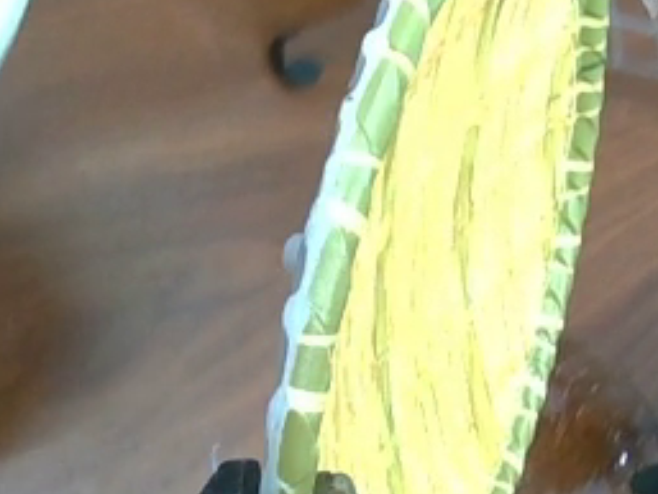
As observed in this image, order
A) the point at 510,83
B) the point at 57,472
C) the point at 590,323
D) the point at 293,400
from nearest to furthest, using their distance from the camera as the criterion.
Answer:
1. the point at 293,400
2. the point at 510,83
3. the point at 57,472
4. the point at 590,323

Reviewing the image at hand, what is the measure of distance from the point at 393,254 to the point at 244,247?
227 millimetres

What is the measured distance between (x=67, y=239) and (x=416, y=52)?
239 millimetres

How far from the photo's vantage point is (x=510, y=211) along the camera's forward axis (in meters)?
0.209

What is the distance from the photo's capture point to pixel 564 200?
23.1cm

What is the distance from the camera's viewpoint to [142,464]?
350mm

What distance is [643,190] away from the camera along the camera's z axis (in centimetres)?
57.0

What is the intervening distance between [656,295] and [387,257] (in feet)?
1.438

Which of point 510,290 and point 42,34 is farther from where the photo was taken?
point 42,34

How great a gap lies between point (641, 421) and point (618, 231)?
10.5 cm

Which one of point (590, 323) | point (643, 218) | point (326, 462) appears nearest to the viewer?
point (326, 462)

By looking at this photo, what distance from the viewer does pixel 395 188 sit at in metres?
0.162

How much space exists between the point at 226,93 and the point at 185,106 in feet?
0.065

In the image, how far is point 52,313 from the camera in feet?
1.107

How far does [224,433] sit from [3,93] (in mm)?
144

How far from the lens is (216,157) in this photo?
387 mm

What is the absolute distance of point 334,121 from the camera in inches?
16.81

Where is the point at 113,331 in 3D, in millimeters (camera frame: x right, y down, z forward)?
(-75, 30, 351)

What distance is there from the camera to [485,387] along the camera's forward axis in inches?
8.39

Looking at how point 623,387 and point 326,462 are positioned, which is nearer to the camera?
point 326,462

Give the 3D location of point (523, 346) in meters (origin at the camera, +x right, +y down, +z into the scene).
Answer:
(0.044, 0.023, 0.226)

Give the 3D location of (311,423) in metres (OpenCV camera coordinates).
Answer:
(-0.002, 0.022, 0.123)

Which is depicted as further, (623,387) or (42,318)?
(623,387)
